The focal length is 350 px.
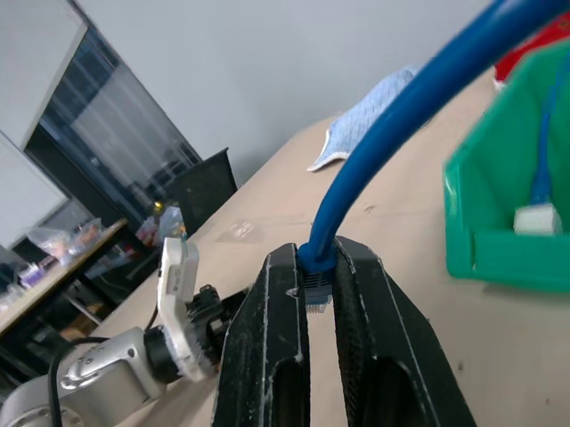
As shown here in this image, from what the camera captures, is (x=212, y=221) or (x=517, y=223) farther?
(x=212, y=221)

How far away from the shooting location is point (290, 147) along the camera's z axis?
788 millimetres

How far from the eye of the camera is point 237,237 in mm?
549

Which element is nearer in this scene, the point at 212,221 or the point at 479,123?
the point at 479,123

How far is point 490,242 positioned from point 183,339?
21.4 centimetres

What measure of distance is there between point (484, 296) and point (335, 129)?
0.439 metres

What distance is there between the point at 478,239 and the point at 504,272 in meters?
0.021

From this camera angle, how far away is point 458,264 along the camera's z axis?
0.621ft

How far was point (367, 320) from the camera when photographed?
2.48 inches

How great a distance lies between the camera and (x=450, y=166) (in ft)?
0.632

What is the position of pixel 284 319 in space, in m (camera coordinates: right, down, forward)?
(0.001, 0.020, 0.065)

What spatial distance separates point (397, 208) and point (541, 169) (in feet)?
0.400

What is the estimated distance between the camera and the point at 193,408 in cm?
28.1

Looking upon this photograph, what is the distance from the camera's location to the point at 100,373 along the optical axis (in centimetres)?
26.1

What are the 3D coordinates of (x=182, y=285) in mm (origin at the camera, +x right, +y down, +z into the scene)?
(-75, 55, 268)

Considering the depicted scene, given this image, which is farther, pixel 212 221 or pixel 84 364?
pixel 212 221

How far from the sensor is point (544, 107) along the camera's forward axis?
0.238m

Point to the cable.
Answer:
(406, 116)
